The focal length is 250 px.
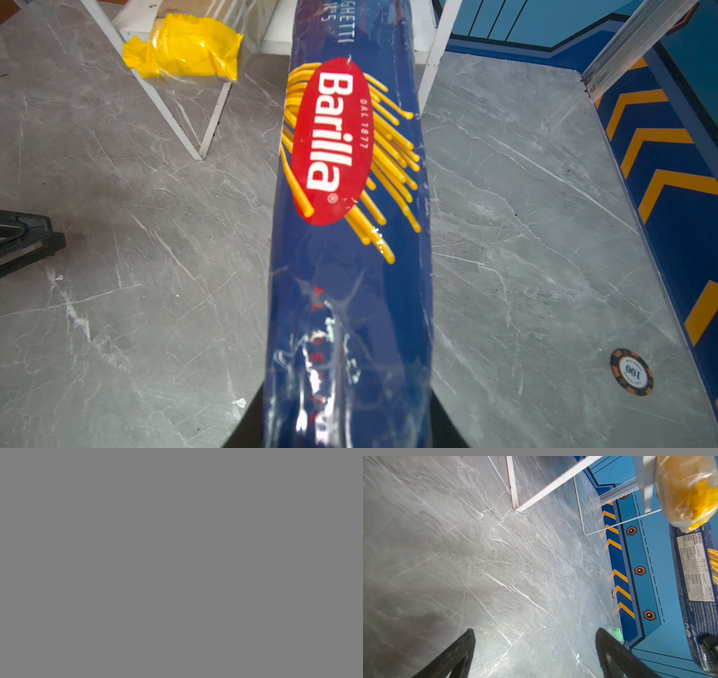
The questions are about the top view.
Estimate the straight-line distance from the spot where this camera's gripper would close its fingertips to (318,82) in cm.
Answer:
10.1

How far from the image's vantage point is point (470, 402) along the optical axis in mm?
250

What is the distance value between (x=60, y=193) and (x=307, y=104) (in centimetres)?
43.3

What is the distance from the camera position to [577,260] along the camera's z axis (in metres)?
0.320

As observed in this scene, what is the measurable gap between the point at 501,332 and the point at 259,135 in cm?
40.2

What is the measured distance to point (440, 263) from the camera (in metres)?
0.311

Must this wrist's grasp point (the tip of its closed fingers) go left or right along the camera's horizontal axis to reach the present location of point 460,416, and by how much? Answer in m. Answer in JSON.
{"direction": "right", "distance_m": 0.108}

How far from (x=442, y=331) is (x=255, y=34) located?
31.9 cm

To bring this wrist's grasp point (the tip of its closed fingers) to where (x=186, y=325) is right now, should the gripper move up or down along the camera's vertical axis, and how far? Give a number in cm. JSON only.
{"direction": "down", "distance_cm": 5.9}

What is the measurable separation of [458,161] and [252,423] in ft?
1.277

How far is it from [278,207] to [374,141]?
0.040 metres

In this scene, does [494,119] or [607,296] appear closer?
[607,296]

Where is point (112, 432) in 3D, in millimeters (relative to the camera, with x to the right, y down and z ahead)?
(-217, 185, 230)

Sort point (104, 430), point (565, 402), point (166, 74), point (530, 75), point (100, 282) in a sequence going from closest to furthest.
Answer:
point (166, 74) < point (104, 430) < point (565, 402) < point (100, 282) < point (530, 75)

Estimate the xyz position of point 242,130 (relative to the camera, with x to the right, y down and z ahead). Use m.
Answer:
(-0.165, -0.124, 0.388)

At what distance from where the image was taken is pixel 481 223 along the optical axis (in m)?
0.337

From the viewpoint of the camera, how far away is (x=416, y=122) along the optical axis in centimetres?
10.0

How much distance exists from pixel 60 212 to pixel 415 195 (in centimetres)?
45.3

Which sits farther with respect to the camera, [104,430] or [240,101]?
[240,101]

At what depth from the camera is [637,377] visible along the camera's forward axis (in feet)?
0.873

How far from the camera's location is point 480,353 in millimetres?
270

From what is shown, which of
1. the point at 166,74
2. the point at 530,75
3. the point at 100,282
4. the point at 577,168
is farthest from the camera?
the point at 530,75

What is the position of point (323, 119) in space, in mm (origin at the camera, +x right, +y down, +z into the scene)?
(-10, -34, 93)

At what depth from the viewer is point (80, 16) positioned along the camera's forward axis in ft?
1.640

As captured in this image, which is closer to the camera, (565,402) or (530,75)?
(565,402)

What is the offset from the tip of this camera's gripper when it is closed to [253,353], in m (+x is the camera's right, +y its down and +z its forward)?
(-0.099, 0.082, 0.166)

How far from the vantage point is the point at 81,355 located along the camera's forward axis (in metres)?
0.254
